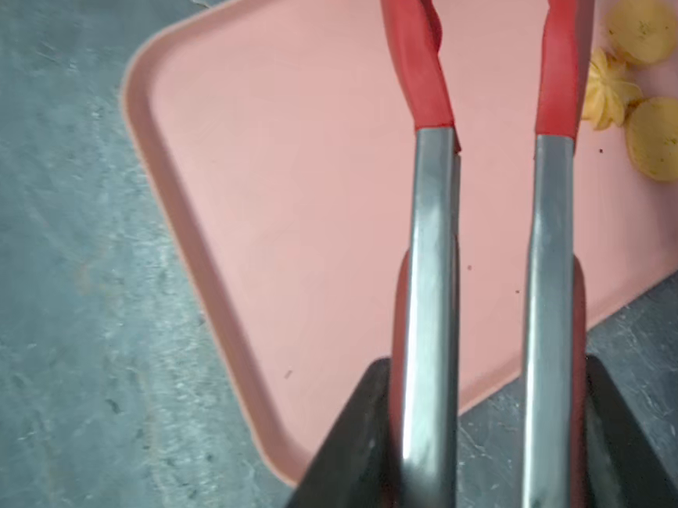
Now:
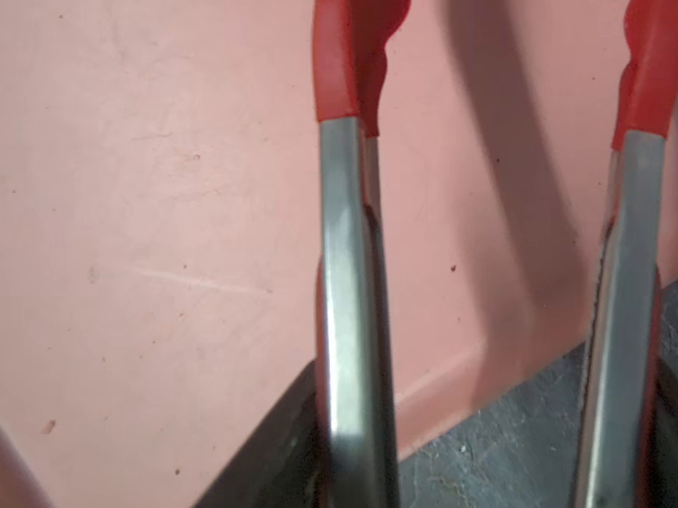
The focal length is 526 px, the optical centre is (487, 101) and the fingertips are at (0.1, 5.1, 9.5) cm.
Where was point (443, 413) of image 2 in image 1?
[501, 378]
